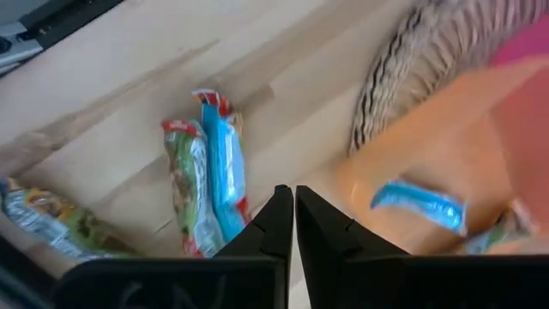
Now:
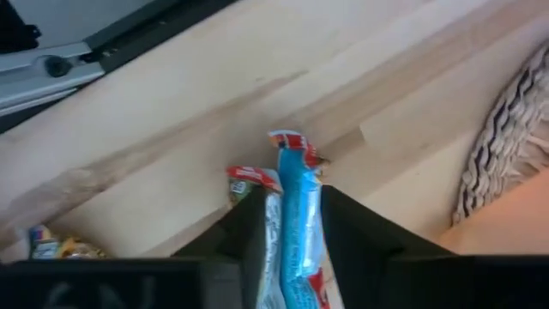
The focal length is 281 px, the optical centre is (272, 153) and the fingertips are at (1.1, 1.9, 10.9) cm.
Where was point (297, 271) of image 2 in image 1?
[224, 198]
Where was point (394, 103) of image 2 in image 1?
[295, 64]
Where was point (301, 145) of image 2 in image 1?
[216, 100]
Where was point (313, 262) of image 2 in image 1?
[236, 189]
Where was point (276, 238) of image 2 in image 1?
[204, 173]
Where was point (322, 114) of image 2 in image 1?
[237, 75]
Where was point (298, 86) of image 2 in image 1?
[213, 53]
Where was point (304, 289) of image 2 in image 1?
[230, 210]
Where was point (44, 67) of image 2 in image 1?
out of view
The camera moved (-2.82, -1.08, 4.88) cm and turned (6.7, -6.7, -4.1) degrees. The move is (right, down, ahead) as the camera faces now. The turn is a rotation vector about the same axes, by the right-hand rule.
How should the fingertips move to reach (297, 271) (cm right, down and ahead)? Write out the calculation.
Same point in image 1: (224, 198)
Lens distortion: small
Without the rotation = (224, 198) rotated by (-6.7, 6.7, 4.1) degrees = (252, 229)
Disparity in x = 252 - 297 = -45 px
Pixels from centre = 252 - 272 = -20 px
Depth = (focal length * move right - pixels from centre * move ahead) / disparity = (281 * (-2.82) - (-20) * 4.88) / (-45) = (-792.42 - (-97.6)) / (-45) = -694.82 / (-45) = 15.4 cm
Right of the camera = (x - centre x) * depth / focal length = (297 - 272) * 15.4 / 281 = 1.4 cm
Down from the camera = (y - centre y) * depth / focal length = (271 - 153) * 15.4 / 281 = 6.5 cm
From the fingertips = (right, down, depth) - fingertips = (1.4, 6.5, 15.4) - (1.1, 1.9, 10.9) = (0.3, 4.6, 4.5) cm
Between the fingers? no
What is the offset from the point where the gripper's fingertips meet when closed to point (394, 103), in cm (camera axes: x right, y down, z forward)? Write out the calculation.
Same point in image 1: (295, 64)
Lens distortion: small
Without the rotation = (295, 64) rotated by (-6.7, 6.7, 4.1) degrees = (333, 101)
Disparity in x = 333 - 394 = -61 px
Pixels from centre = 333 - 272 = 61 px
Depth = (focal length * move right - pixels from centre * move ahead) / disparity = (281 * (-2.82) - 61 * 4.88) / (-61) = (-792.42 - 297.68) / (-61) = -1090.1 / (-61) = 17.9 cm
Right of the camera = (x - centre x) * depth / focal length = (394 - 272) * 17.9 / 281 = 7.8 cm
Down from the camera = (y - centre y) * depth / focal length = (103 - 153) * 17.9 / 281 = -3.2 cm
From the fingertips = (right, down, depth) - fingertips = (7.8, -3.2, 17.9) - (1.1, 1.9, 10.9) = (6.7, -5.1, 7.0) cm
Between the fingers? no
